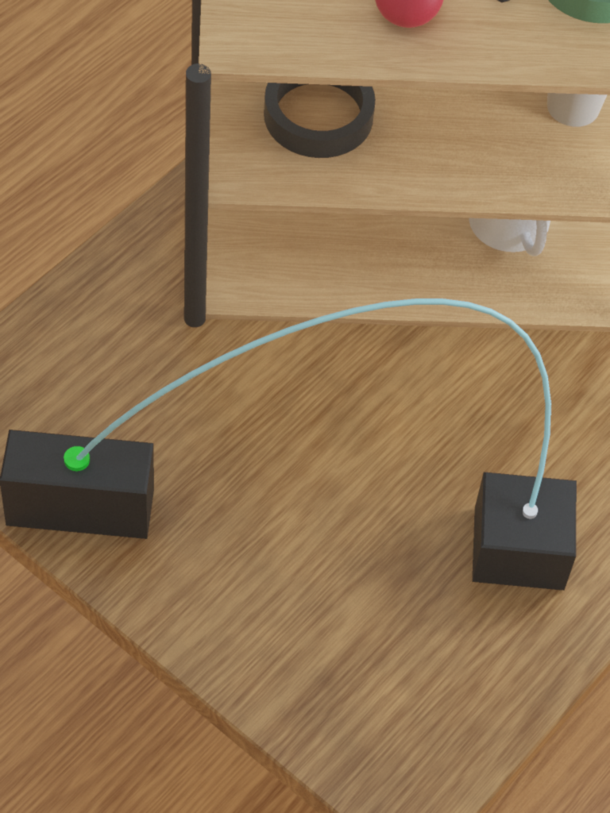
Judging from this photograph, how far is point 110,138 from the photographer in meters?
2.869

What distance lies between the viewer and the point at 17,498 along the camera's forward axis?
5.626 ft

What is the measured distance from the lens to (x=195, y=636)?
1711 mm

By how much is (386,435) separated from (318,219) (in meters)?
0.246

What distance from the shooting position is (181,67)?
9.674 feet

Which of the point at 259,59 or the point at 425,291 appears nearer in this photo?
the point at 259,59

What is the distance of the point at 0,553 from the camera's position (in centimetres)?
249.9

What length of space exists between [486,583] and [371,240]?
376mm

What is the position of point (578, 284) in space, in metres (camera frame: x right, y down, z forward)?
(0.260, -0.116, 1.925)

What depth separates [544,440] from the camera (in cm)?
170.2

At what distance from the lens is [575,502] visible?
1728mm

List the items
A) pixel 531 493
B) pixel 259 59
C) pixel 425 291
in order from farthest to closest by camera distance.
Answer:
pixel 425 291 > pixel 531 493 > pixel 259 59

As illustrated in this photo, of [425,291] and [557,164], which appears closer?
[557,164]

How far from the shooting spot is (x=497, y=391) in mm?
1863

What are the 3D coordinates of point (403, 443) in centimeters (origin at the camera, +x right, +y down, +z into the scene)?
(8.8, 3.3, 182.7)

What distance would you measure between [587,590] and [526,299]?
306mm

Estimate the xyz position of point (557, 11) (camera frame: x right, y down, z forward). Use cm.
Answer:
(20.8, -32.5, 166.5)

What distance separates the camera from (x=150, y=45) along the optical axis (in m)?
2.969

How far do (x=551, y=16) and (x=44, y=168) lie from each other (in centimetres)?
130.1

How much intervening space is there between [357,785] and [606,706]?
0.849 metres

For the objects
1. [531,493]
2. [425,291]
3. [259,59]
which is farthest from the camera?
[425,291]

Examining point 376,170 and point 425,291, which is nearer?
point 376,170

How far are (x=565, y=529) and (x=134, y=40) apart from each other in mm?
1491
